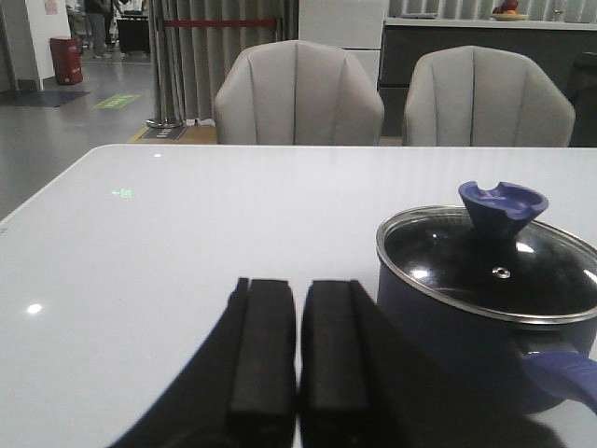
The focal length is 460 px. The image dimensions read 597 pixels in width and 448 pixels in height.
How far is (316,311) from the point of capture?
0.335ft

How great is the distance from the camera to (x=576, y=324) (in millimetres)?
280

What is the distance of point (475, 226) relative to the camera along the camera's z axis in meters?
0.35

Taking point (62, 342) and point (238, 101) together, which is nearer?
point (62, 342)

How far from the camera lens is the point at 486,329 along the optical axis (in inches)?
11.33

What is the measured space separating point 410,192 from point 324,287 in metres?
0.62

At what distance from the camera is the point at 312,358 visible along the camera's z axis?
0.09 m

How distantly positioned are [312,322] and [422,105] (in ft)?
4.14

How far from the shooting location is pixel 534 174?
2.628 feet

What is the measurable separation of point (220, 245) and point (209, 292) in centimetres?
9.8

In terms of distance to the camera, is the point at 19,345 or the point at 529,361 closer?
the point at 529,361

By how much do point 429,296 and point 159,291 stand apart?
0.27 metres

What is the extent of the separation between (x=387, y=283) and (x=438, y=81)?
1.12m

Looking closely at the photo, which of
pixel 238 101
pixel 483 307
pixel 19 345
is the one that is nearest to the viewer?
pixel 483 307

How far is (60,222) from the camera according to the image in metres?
0.58

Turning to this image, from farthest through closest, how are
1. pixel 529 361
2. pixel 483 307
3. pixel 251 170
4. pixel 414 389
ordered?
pixel 251 170, pixel 483 307, pixel 529 361, pixel 414 389

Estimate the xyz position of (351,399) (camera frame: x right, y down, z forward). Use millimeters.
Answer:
(9, 34, 79)

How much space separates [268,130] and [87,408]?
1.10 m

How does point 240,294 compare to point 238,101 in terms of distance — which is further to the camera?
point 238,101

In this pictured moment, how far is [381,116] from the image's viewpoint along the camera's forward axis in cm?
128.0

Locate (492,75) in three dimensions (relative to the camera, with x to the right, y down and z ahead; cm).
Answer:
(56.6, -37.5, 134.8)

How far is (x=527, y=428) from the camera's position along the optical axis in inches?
2.62

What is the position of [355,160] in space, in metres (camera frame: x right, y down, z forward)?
(0.105, -0.081, 0.852)
